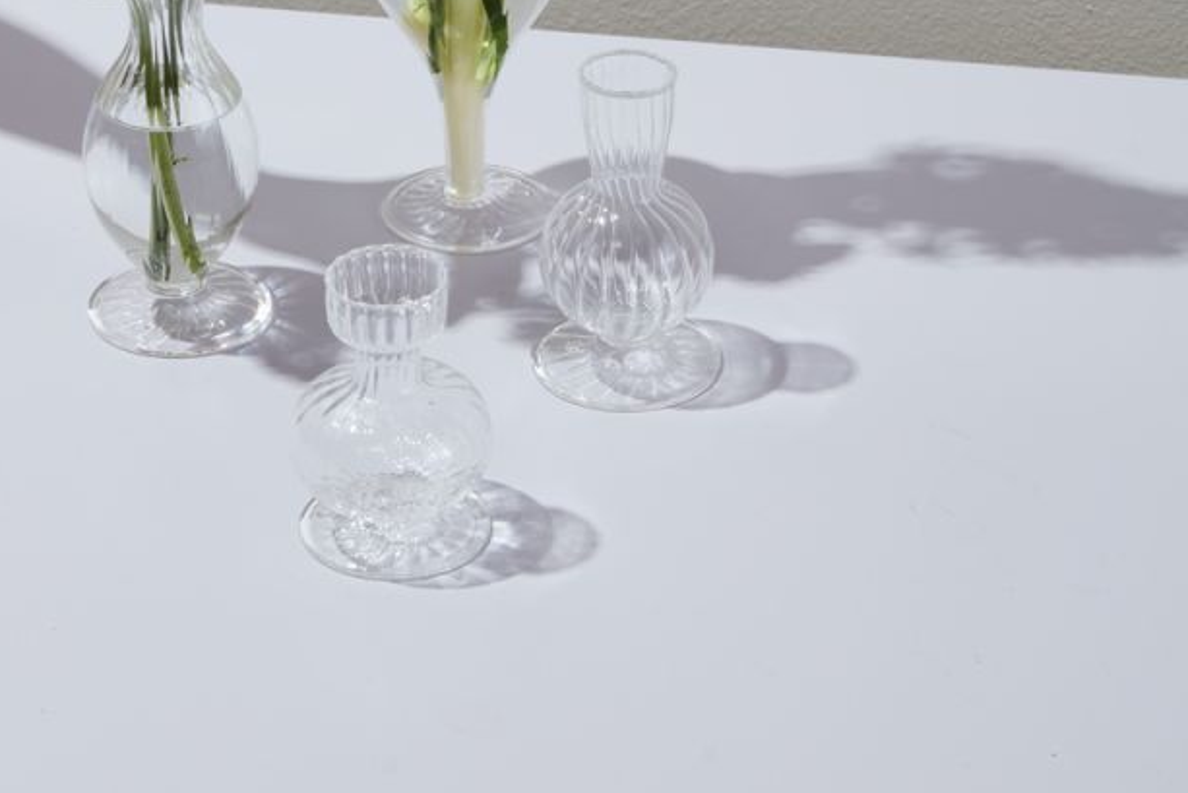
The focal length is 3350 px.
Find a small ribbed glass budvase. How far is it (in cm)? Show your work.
Position in the image: (626, 254)
Endpoints: (626, 410), (630, 51)
Span in the image = √((630 − 626)² + (410 − 51)²) = 359 px
True span ≈ 10.6 cm
Distance = focal length × true span / span in the image = 3350 × 10.6 / 359 = 98.9 cm
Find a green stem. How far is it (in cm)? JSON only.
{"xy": [148, 64], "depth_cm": 99.5}
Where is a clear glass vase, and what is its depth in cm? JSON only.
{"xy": [466, 8], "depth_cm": 103.9}
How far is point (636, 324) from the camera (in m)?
0.994
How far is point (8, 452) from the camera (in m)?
0.978
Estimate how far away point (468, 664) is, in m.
0.892
